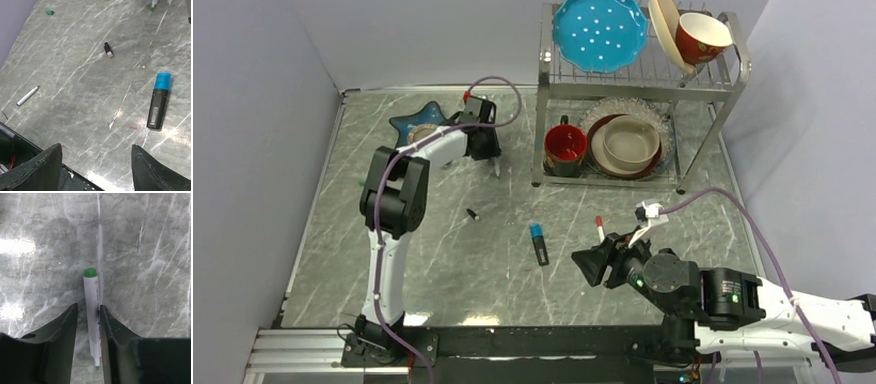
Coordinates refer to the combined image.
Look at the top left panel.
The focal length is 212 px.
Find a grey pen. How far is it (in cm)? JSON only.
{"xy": [27, 96], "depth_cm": 58.5}
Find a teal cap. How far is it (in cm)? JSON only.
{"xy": [50, 12], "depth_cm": 65.9}
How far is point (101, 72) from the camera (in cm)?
48.4
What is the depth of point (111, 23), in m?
0.515
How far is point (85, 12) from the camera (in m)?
0.580
